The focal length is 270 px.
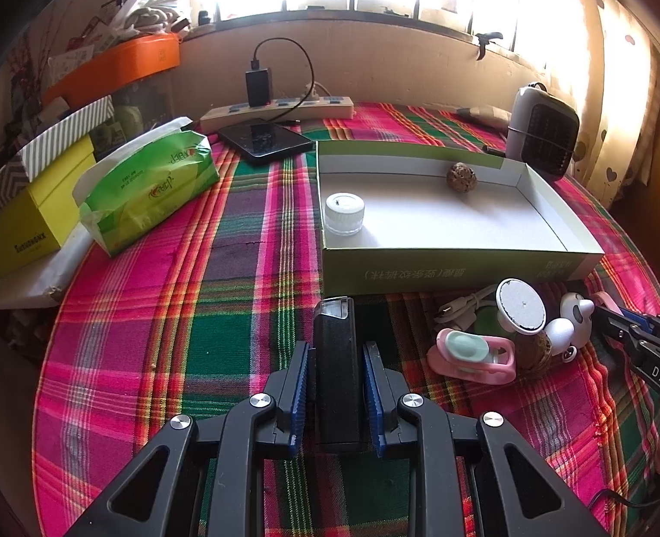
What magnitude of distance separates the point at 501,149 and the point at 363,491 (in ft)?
1.643

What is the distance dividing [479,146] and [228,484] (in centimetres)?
47.7

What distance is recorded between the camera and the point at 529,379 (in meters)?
0.110

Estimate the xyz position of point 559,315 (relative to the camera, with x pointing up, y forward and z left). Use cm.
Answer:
(-3.2, 13.8, -16.8)

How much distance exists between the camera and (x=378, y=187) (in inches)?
8.96

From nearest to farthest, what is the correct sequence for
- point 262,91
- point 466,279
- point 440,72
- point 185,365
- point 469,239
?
point 185,365 < point 466,279 < point 469,239 < point 262,91 < point 440,72

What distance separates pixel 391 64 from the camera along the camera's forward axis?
442 millimetres

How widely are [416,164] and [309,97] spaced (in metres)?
0.263

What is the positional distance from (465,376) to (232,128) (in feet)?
1.311

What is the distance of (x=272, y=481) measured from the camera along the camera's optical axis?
0.085 meters

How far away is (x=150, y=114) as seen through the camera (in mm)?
354

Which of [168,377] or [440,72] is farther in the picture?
[440,72]

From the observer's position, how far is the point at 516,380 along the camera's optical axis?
11.1cm

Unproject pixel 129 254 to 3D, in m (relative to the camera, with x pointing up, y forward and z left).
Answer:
(0.014, 0.176, 0.168)

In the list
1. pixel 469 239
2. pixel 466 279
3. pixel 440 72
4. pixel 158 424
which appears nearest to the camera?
pixel 158 424

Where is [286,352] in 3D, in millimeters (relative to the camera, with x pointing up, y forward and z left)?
(-42, 128, 22)

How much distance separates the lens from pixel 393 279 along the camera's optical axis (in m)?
0.139

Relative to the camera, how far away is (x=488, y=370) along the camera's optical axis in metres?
0.101

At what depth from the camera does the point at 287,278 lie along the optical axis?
0.525 feet

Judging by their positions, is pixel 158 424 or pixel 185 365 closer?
pixel 158 424

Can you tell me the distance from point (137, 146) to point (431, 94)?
0.600 metres

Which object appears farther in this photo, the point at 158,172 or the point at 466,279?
the point at 158,172
